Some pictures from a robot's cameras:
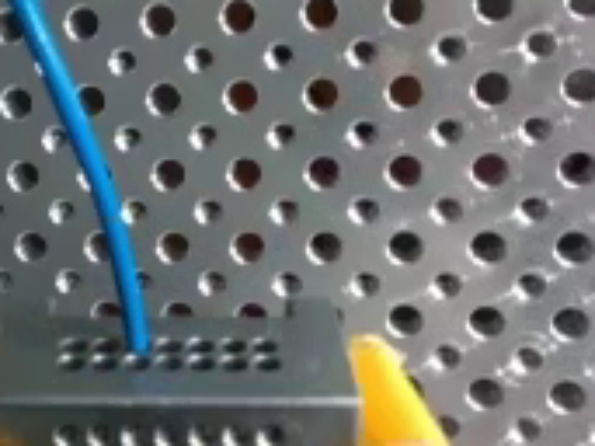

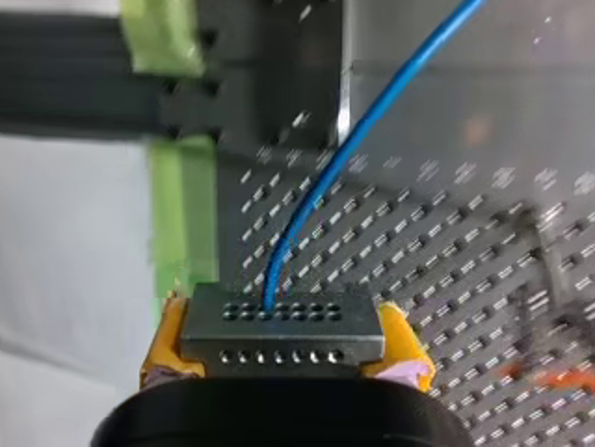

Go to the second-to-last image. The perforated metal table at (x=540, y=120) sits 26.6 cm from the camera.
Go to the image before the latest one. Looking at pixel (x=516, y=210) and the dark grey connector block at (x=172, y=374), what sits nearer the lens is the dark grey connector block at (x=172, y=374).
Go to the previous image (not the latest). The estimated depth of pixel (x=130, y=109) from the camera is 26.9 cm.
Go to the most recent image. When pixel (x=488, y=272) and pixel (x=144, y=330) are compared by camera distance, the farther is pixel (x=144, y=330).
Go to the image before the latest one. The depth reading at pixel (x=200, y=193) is 27.4 cm.
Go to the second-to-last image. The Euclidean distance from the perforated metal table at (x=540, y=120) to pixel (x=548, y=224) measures 2.6 cm.
